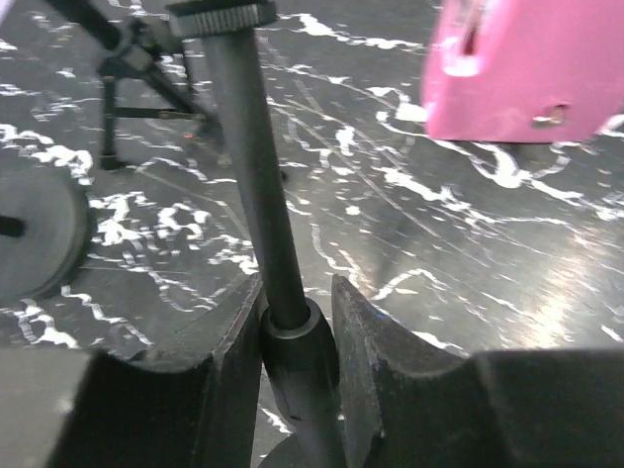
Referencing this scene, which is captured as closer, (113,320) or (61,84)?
(113,320)

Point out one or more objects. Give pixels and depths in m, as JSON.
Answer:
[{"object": "black pole", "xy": [257, 183], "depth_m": 0.092}]

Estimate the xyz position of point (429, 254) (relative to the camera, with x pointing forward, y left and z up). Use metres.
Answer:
(0.252, -0.076, -0.013)

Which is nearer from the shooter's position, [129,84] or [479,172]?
[479,172]

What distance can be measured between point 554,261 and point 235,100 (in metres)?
0.23

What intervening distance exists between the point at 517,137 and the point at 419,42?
10.2 centimetres

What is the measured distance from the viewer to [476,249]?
246 mm

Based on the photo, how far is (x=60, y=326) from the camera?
0.31m

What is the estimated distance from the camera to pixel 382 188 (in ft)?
0.88

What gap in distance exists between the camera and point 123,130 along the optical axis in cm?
33.4

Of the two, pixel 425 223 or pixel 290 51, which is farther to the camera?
pixel 290 51

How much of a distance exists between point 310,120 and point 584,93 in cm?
17.0

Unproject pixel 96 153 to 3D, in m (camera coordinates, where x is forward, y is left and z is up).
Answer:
(0.337, 0.191, 0.071)

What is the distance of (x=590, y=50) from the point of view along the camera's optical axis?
0.19 m

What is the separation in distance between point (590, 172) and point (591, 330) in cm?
9.5

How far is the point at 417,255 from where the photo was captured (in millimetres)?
253

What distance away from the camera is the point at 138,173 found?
32.1 centimetres

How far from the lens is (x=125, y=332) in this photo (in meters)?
0.29
